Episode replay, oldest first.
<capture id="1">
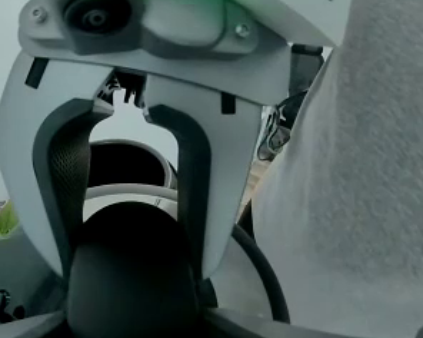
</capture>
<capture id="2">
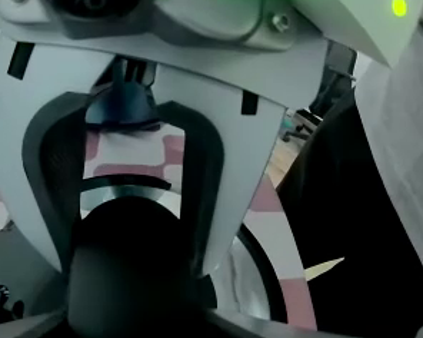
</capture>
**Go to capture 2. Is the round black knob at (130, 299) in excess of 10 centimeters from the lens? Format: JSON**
{"estimate": false}

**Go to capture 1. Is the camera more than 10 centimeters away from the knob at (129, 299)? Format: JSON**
{"estimate": false}

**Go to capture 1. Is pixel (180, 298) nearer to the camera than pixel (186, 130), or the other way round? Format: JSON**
{"estimate": "pixel (180, 298)"}

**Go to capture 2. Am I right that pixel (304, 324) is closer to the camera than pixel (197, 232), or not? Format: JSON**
{"estimate": false}

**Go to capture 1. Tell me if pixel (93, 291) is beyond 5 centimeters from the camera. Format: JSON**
{"estimate": true}

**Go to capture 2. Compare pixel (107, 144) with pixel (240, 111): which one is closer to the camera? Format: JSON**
{"estimate": "pixel (240, 111)"}

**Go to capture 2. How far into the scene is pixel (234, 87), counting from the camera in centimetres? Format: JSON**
{"estimate_cm": 9.0}

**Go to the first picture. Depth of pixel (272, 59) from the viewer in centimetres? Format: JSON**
{"estimate_cm": 10.9}

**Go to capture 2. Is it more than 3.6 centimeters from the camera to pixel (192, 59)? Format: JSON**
{"estimate": true}

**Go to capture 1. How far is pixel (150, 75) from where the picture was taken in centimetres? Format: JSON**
{"estimate_cm": 9.7}

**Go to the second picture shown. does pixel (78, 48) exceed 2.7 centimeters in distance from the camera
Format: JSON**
{"estimate": true}

